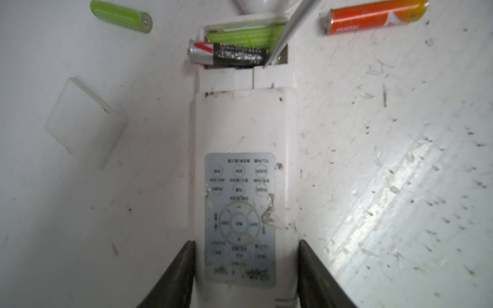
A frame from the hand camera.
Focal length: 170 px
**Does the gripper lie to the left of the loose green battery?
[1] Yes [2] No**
[2]

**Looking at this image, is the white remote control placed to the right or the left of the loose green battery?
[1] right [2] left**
[1]

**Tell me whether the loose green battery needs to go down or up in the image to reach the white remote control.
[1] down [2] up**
[1]

